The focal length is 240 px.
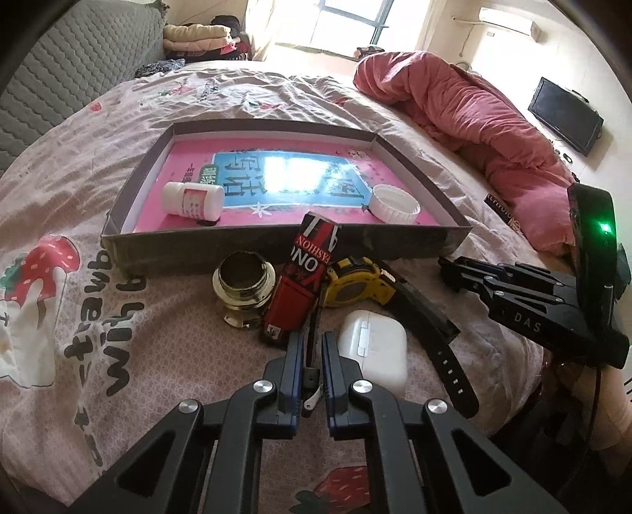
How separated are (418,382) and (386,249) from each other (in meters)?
0.103

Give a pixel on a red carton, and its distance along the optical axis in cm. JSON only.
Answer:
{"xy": [304, 273], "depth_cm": 12.8}

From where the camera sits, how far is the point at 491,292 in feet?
0.453

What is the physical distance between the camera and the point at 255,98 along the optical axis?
424 millimetres

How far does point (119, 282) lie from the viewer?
125 mm

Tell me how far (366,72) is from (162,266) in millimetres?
1129

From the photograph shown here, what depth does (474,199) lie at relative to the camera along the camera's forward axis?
34.9cm

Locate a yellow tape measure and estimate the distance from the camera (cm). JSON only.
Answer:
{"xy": [358, 287], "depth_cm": 15.6}

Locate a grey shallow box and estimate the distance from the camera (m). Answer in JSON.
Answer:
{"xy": [277, 247], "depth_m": 0.152}

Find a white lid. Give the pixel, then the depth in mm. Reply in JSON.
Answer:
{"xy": [395, 203], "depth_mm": 224}

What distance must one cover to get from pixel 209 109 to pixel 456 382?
51.9 centimetres

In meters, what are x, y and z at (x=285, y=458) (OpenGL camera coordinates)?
(-0.014, -0.093, -0.098)

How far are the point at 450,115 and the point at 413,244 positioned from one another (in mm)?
659

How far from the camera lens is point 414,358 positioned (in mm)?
145

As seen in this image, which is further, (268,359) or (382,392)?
(268,359)

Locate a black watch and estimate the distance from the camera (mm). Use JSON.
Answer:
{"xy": [435, 328], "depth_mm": 147}

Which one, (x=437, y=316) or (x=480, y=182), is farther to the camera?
(x=480, y=182)

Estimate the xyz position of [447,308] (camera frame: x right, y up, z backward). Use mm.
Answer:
(114, -26, -184)

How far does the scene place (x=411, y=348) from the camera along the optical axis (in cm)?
15.0

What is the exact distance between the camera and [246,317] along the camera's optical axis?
0.438ft

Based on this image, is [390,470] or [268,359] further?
[268,359]

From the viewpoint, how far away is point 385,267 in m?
0.169

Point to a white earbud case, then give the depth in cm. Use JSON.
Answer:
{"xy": [375, 356], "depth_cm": 12.3}
